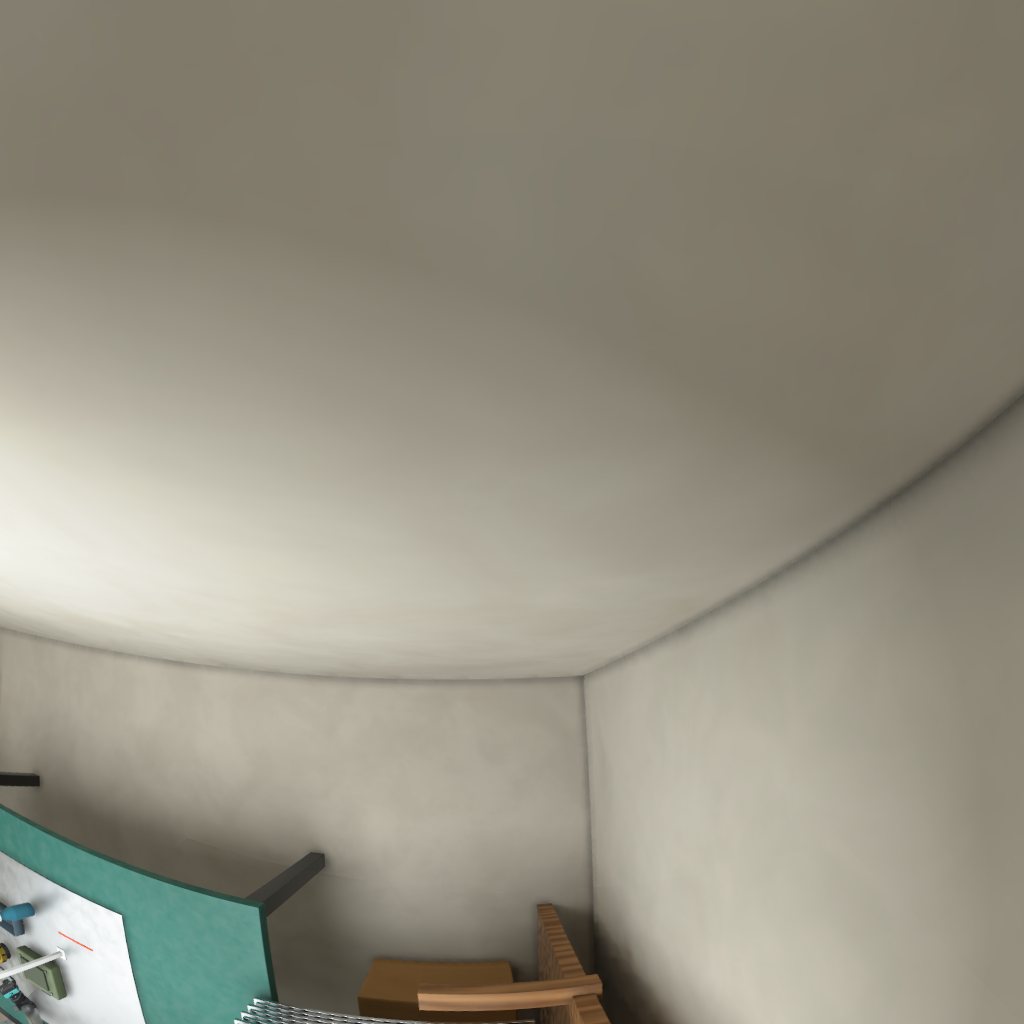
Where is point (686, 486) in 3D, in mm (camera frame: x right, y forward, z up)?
(142, 375, 21)

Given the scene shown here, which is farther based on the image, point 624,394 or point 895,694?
point 895,694

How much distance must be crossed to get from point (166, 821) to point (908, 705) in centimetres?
249.7

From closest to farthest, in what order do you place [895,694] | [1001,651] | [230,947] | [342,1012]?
[1001,651], [895,694], [230,947], [342,1012]

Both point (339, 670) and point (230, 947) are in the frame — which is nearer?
point (230, 947)

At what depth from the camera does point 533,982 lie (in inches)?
32.67

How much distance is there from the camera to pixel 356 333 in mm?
214

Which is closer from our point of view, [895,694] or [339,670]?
[895,694]

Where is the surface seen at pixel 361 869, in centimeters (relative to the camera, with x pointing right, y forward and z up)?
(-59.5, 147.5, -141.2)

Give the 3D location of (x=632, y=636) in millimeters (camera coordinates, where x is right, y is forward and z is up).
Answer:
(272, 1039, -281)

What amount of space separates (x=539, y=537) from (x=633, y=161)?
35.9 cm

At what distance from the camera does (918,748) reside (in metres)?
0.33

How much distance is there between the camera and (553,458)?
33.0 cm

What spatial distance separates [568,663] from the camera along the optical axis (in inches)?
57.09

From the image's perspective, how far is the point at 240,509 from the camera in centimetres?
38.2

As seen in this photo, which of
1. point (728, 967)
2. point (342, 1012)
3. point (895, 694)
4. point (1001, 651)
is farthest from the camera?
point (342, 1012)

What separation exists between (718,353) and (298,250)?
0.21m

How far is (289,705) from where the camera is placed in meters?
1.73

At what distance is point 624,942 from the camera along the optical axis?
1.08 metres

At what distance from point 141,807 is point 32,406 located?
7.489 feet

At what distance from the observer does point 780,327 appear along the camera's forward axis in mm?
211

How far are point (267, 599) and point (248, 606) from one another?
0.271ft

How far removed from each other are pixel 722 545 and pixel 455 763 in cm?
159.1
